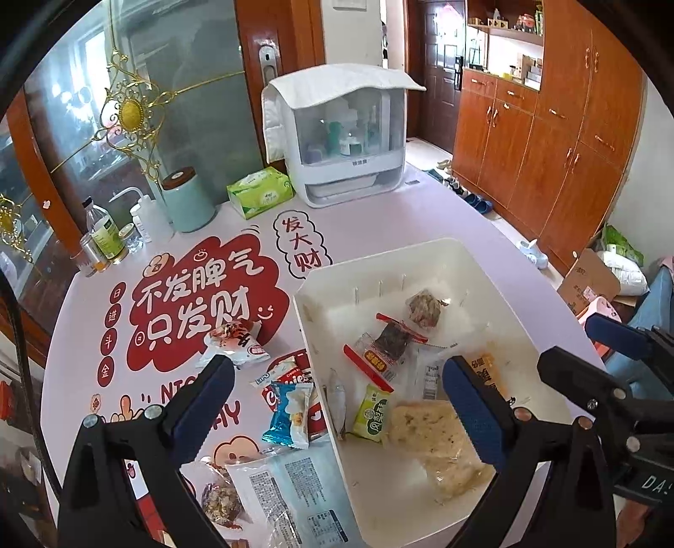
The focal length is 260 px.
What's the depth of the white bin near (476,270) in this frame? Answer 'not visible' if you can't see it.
about 31.2 cm
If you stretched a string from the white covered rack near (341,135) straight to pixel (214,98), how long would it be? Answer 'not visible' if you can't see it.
about 33.0 cm
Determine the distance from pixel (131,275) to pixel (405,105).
about 71.4 cm
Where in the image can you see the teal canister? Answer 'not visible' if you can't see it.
(185,202)
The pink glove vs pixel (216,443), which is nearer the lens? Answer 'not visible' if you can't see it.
not visible
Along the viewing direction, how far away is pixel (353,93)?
about 39.4 cm
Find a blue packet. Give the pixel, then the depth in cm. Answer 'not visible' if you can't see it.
(291,415), 25.5 cm
